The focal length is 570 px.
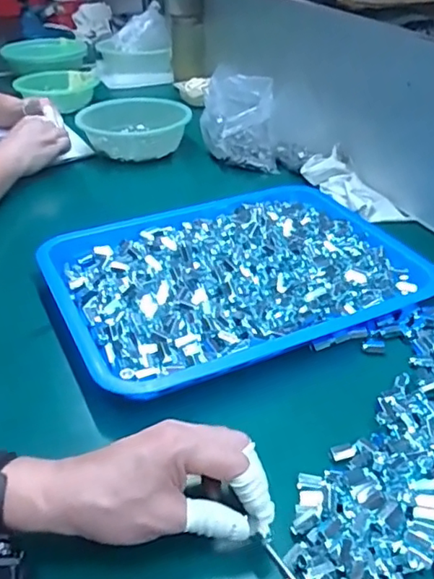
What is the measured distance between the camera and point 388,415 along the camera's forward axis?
1.549ft

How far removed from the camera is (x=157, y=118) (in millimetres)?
1046

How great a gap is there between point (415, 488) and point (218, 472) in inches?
6.02

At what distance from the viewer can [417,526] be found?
0.389 m

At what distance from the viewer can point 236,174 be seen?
0.946 m

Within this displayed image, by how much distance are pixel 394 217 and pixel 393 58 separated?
205 millimetres

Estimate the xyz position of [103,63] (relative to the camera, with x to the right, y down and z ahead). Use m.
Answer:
(-0.269, -0.539, 1.432)

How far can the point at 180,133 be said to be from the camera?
3.196 ft

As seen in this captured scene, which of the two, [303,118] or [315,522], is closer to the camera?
[315,522]

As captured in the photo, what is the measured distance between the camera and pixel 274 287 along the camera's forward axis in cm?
62.0

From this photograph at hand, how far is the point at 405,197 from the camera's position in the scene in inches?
32.21

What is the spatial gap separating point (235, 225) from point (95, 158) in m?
0.400

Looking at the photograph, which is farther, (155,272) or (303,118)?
(303,118)

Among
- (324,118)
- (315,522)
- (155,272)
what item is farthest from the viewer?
(324,118)

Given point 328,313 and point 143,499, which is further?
point 328,313

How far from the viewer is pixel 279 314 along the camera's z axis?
585 millimetres

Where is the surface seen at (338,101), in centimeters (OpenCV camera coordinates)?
(18.6, -28.2, 88.3)

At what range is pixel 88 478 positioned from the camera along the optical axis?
0.356 m

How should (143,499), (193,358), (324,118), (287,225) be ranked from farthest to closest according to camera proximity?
(324,118) → (287,225) → (193,358) → (143,499)

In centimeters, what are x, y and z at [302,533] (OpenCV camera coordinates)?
(6.0, 17.0, 38.9)

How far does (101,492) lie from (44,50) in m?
1.253

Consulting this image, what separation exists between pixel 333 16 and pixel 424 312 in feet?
1.663

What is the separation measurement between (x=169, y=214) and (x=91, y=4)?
1355 millimetres
